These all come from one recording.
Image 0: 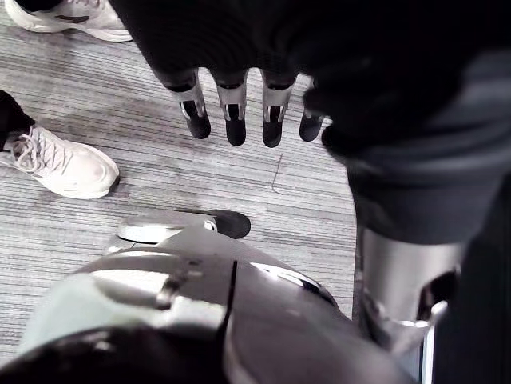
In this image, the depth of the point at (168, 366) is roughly 7.8 cm.
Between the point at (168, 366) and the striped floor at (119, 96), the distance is 61.9 cm.
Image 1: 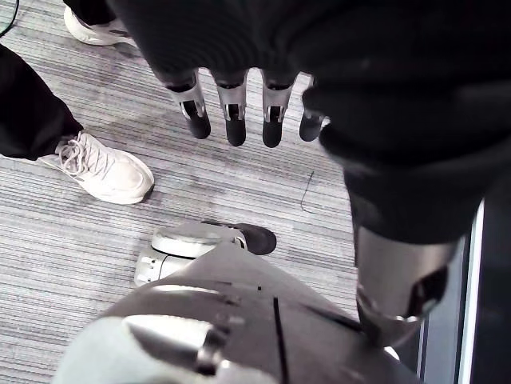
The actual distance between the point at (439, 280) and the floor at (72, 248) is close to 62.1 cm.
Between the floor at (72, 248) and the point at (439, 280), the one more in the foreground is the point at (439, 280).
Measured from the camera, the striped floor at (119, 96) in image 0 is 54.6 cm away.
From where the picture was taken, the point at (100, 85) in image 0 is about 54.0 cm away.
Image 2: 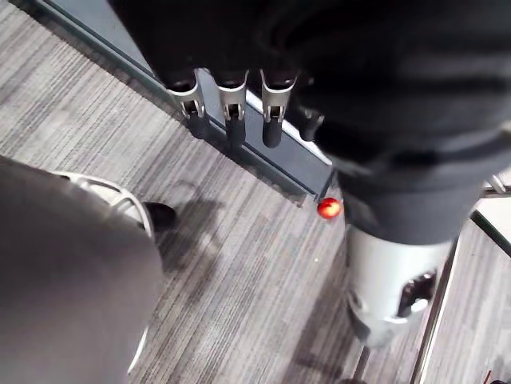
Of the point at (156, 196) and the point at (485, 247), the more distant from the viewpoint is the point at (485, 247).
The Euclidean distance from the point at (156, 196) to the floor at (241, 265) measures 25.2 cm.
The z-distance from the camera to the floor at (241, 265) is 58.6 cm.
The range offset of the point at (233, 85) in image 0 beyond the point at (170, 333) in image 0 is 4.3 cm.
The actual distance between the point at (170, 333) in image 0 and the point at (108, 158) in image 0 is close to 53.0 cm.
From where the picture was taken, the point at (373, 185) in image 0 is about 6.4 cm away.
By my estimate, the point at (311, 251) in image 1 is 57.4 cm from the camera.
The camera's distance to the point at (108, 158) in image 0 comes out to 51.1 cm.
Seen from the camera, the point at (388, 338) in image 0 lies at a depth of 8.6 cm.
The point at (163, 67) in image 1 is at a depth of 9.3 cm.
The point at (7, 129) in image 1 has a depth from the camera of 33.3 cm.
